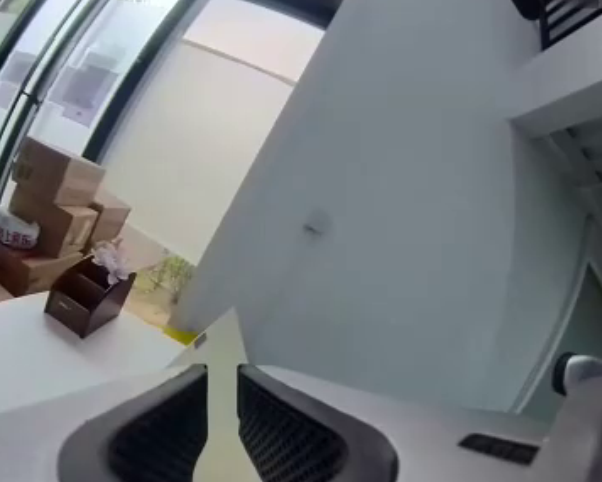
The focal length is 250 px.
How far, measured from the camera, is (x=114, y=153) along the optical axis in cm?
124.6

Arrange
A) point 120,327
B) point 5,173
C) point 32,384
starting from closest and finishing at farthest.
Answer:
point 32,384 → point 120,327 → point 5,173

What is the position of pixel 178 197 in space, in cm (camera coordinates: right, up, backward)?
(-69.0, 25.9, -133.0)

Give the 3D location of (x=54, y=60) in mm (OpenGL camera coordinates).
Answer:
(-1663, 1374, -1045)

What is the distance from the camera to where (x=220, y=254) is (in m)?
1.04

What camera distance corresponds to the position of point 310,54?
1.45m

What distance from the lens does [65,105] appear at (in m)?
1.12

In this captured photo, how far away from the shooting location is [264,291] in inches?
42.91

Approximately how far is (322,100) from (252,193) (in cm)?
54.3

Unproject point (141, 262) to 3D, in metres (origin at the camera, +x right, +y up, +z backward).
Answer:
(-0.941, -0.136, -1.316)

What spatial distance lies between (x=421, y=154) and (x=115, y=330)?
1.38 m

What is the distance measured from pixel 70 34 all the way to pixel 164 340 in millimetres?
2294

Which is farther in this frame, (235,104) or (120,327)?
(235,104)

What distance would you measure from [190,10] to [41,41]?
51.40 inches

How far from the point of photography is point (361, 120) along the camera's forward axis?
3.766 feet

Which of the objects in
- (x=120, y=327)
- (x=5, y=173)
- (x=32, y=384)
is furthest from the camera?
(x=5, y=173)

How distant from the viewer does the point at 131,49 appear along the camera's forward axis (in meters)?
1.21

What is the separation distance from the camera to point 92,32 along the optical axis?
1130 mm

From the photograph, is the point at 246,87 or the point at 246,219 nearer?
the point at 246,219

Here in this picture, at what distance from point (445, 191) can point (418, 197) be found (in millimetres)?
162

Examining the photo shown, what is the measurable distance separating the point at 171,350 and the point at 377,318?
0.95 meters

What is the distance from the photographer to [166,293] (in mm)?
1316

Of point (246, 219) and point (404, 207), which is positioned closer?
point (246, 219)
